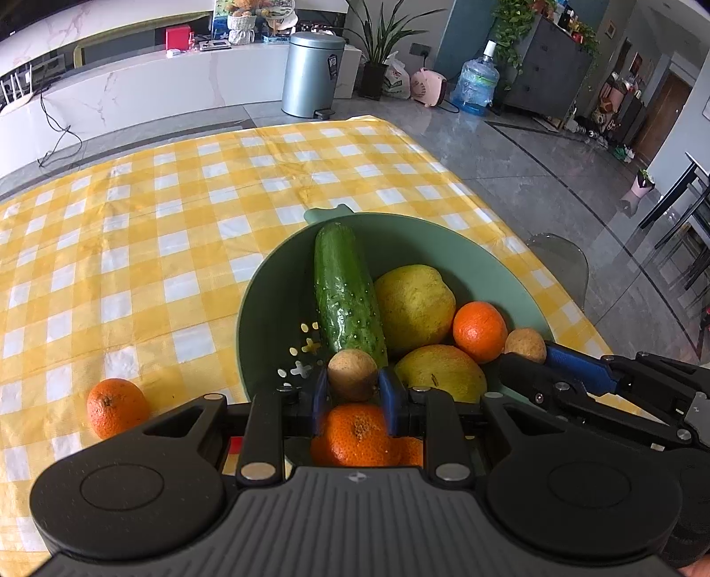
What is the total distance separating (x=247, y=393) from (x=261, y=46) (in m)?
1.671

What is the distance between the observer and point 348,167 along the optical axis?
410 mm

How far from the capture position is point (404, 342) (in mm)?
220

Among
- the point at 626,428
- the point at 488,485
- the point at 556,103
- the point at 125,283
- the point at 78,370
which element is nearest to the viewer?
the point at 488,485

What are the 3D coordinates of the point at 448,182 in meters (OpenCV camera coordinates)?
(0.134, -0.166, 0.448)

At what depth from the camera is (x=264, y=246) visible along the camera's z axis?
0.300 m

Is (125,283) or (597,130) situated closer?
(125,283)

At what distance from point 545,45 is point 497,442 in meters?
2.972

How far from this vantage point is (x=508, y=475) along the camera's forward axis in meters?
0.055

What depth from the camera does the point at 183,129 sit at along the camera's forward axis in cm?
117.3

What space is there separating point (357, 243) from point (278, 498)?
172 millimetres

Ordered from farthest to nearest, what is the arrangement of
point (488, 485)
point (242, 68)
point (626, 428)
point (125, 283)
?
point (242, 68)
point (125, 283)
point (626, 428)
point (488, 485)

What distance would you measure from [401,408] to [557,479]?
5.8 centimetres

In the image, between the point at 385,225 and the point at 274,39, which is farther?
the point at 274,39

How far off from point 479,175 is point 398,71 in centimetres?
91.0

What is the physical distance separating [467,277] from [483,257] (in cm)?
2.1

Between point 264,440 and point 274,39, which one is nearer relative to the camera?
point 264,440

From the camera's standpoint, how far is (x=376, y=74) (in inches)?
63.73

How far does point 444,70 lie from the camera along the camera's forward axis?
2002mm

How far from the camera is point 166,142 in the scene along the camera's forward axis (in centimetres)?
109.5

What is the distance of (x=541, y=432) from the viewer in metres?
0.075

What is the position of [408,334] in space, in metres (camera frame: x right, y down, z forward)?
(0.035, 0.025, 0.218)

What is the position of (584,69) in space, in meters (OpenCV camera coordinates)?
(2.229, -2.214, 2.056)
